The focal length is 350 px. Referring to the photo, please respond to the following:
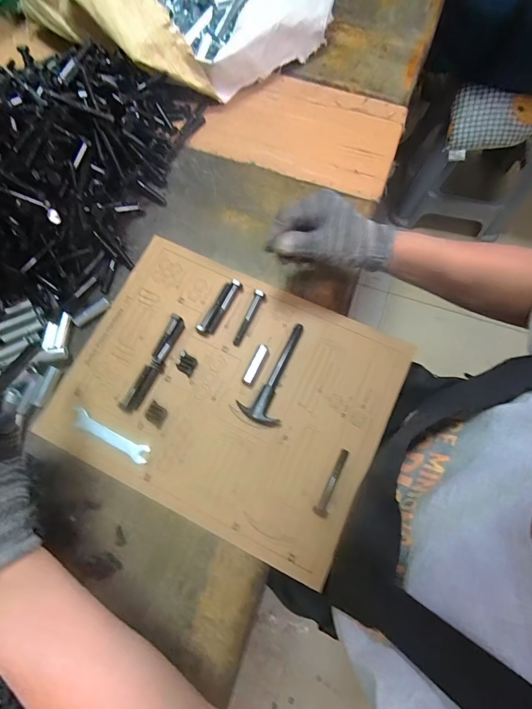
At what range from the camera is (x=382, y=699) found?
18.9cm

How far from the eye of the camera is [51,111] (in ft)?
1.238

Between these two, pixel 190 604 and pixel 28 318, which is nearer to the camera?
pixel 190 604

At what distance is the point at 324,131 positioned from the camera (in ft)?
1.665

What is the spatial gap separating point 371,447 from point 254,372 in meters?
0.160

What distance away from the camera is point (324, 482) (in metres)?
0.391

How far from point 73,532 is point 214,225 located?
0.410 metres

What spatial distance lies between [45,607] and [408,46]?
79.6 cm

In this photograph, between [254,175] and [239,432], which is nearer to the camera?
[239,432]

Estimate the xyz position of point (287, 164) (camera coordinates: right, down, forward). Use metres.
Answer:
(0.028, -0.263, 0.497)

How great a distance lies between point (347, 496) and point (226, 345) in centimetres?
22.3

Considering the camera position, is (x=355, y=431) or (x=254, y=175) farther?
(x=254, y=175)

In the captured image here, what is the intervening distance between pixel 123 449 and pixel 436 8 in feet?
2.663

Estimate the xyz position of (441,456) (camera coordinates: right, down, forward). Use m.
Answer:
(0.133, 0.078, 0.269)

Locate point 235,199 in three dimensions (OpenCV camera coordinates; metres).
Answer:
(-0.043, -0.211, 0.485)

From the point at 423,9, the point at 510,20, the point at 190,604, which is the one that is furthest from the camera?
the point at 510,20

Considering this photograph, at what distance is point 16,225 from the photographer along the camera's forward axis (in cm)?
40.5

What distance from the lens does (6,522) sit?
24.4cm

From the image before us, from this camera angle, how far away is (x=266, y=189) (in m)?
0.493

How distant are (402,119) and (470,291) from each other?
299 mm

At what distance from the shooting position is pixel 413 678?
0.186m

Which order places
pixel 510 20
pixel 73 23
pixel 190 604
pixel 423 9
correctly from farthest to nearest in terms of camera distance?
pixel 510 20
pixel 423 9
pixel 73 23
pixel 190 604

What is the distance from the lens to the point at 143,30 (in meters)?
0.435
